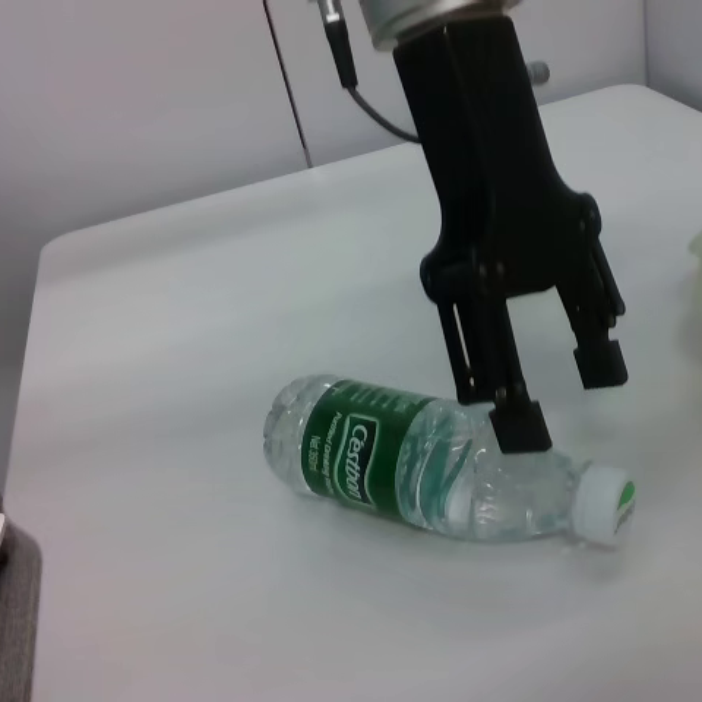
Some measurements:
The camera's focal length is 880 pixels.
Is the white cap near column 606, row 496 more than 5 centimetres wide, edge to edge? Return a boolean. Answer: false
